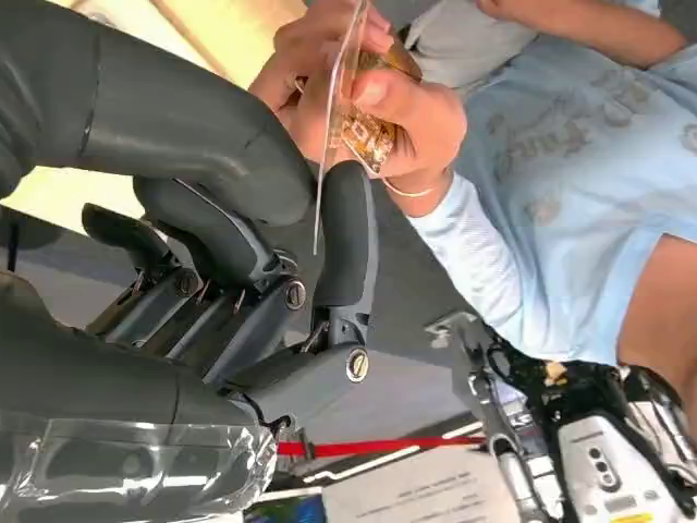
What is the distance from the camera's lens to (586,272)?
0.594 meters

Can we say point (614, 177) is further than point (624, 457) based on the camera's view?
No

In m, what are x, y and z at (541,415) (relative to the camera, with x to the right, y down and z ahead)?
(0.713, 0.571, 1.772)

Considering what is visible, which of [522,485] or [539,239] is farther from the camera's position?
[522,485]

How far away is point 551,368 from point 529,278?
4.552 feet

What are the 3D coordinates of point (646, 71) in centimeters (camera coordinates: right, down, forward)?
(39.2, -25.1, 63.9)

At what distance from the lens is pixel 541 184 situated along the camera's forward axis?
0.603 metres

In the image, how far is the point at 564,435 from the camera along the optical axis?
1.619 m

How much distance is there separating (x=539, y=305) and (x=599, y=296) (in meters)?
0.069

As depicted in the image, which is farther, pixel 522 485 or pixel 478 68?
pixel 522 485

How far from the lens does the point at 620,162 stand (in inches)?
22.75

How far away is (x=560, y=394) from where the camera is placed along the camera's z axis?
177.8 cm

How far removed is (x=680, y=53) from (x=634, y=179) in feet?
0.673

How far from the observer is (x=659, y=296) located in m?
0.579

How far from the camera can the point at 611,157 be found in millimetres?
581

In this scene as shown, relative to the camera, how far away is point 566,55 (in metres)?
0.658

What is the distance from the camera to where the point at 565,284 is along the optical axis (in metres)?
0.603

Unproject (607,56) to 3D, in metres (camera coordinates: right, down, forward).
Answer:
(0.347, -0.276, 0.649)

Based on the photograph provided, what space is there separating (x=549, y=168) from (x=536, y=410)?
143.6cm

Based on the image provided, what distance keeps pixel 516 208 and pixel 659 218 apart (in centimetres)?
15.7

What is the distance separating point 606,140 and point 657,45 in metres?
0.165
